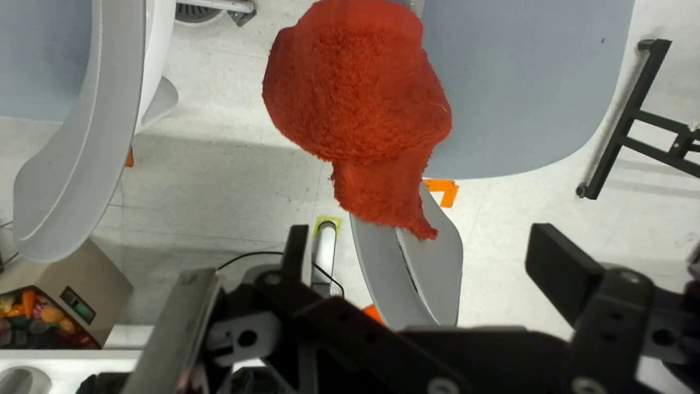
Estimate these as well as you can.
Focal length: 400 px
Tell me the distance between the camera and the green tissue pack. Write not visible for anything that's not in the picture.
not visible
Check: the surface at column 455, row 253 nearer than 1.2 m to camera?
Yes.
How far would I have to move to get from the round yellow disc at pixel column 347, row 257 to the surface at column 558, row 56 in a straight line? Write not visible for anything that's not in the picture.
not visible
Point to the open box, then give the depth in metres. Write not visible for anything that's not in the picture.
column 104, row 285, 1.27 m
